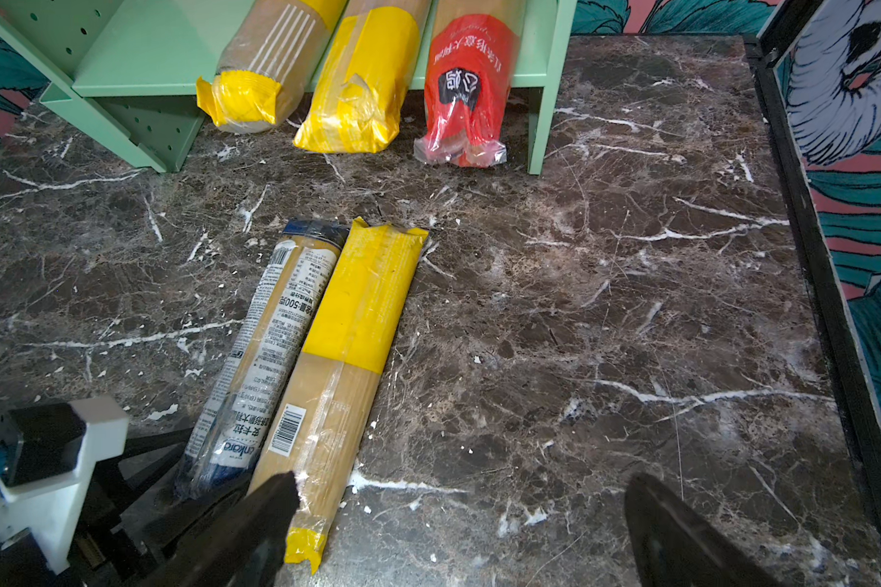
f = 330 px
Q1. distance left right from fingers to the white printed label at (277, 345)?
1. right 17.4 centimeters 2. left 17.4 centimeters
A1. 2. left 17.4 centimeters

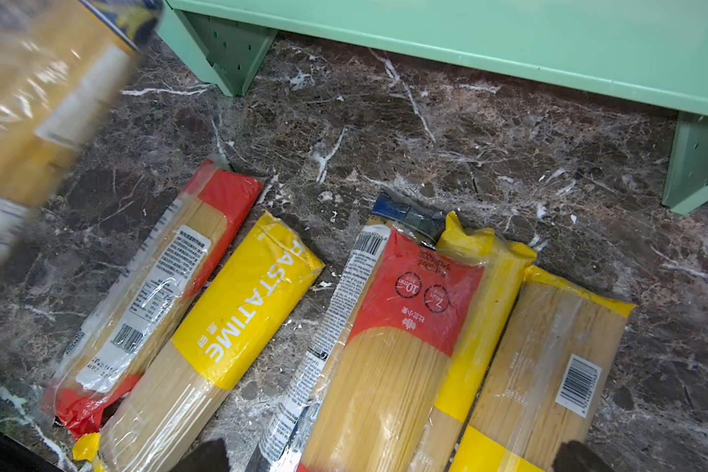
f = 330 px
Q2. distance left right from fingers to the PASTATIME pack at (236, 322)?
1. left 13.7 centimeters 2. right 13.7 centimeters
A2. 1. left 13.7 centimeters

